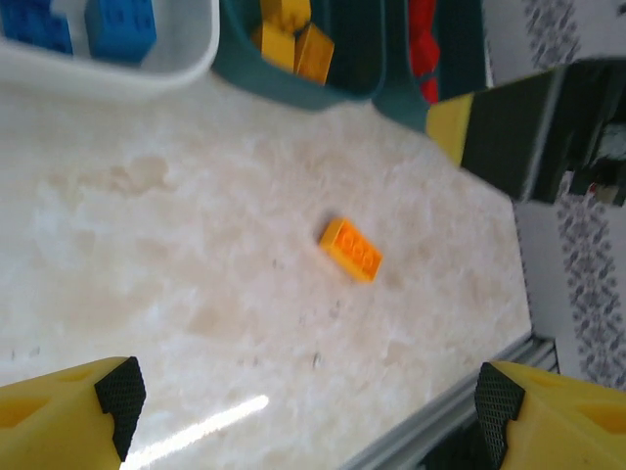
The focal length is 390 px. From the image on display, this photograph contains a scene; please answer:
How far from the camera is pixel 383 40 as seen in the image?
0.352 metres

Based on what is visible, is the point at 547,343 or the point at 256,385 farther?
the point at 547,343

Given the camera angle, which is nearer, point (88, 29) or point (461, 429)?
point (88, 29)

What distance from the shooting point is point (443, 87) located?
0.513 metres

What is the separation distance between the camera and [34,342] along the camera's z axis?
0.222 meters

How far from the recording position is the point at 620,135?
16.1 cm

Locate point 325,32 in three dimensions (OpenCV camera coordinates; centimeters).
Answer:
(1.9, -21.1, 39.3)

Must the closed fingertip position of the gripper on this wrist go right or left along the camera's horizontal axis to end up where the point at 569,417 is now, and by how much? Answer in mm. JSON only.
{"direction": "right", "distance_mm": 43}

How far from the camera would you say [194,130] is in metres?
0.298

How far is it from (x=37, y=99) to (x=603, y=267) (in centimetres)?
76.9

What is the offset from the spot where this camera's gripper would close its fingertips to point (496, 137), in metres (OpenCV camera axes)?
(0.088, -0.081, 0.085)

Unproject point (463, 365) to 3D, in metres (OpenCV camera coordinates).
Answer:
(0.205, 0.166, 0.500)

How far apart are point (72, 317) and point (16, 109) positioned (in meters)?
0.130

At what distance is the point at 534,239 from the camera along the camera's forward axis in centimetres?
69.6

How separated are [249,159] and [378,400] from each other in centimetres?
27.3

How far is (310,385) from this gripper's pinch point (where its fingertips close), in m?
0.268

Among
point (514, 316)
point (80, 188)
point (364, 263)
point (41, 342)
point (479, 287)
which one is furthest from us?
point (514, 316)

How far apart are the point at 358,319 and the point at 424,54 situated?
31.8 centimetres

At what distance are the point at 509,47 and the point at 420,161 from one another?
0.395 metres

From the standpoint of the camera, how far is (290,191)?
35.0 cm

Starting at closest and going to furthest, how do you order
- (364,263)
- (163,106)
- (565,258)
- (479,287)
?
1. (163,106)
2. (364,263)
3. (479,287)
4. (565,258)

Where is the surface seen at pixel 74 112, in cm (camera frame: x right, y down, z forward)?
(-15.0, -8.2, 24.7)

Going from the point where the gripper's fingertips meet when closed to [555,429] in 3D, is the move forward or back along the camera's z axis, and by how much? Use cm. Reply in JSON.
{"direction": "back", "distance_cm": 2.8}

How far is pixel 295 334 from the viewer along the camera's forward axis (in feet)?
1.111

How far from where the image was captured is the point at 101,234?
0.250 metres

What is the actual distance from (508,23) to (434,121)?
0.650 metres

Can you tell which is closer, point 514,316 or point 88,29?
point 88,29
